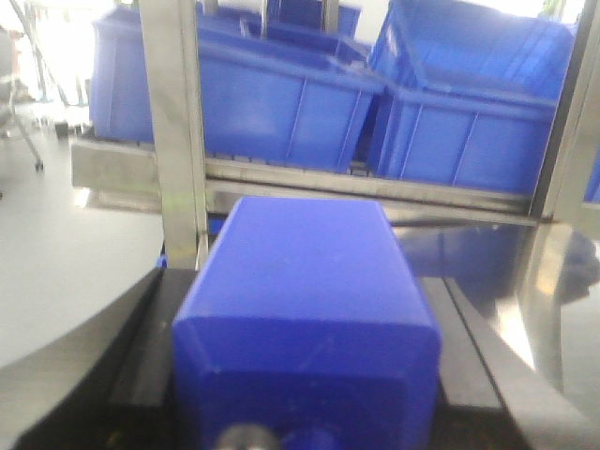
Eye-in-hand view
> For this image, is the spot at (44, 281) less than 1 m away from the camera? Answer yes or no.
no
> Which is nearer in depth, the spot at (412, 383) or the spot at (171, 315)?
the spot at (412, 383)
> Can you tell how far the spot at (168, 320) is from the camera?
roughly 0.094 m
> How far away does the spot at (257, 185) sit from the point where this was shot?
roughly 0.728 m
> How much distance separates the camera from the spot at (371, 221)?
roughly 0.107 m
